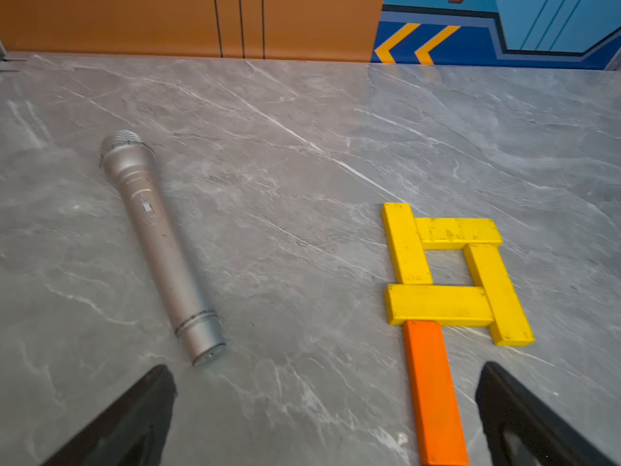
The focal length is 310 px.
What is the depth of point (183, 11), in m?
0.495
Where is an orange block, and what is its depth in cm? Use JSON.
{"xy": [441, 447], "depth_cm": 21.2}
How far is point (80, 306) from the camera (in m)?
0.251
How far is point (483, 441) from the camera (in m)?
0.228
